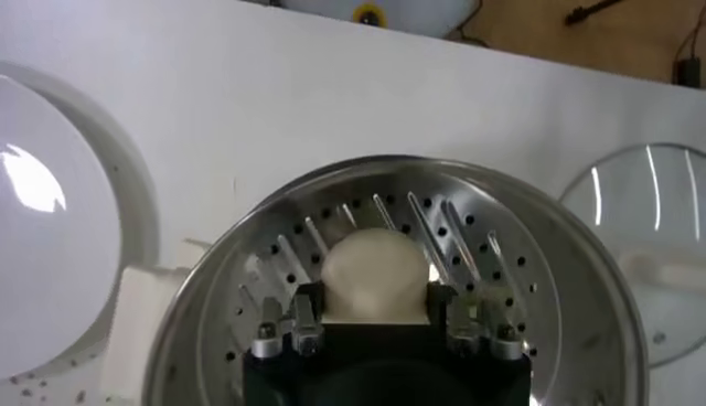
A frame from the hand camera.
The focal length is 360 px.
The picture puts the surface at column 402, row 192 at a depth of ten inches.
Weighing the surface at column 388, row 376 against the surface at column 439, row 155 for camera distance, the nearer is the surface at column 388, row 376.
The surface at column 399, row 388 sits five inches from the camera.
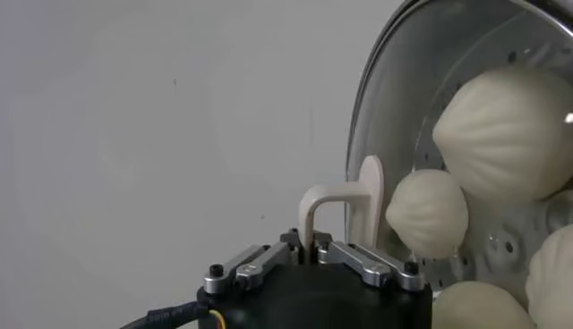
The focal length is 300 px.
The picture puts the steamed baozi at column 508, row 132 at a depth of six inches.
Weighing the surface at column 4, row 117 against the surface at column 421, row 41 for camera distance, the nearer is the surface at column 421, row 41.
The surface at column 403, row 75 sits ten inches from the camera.
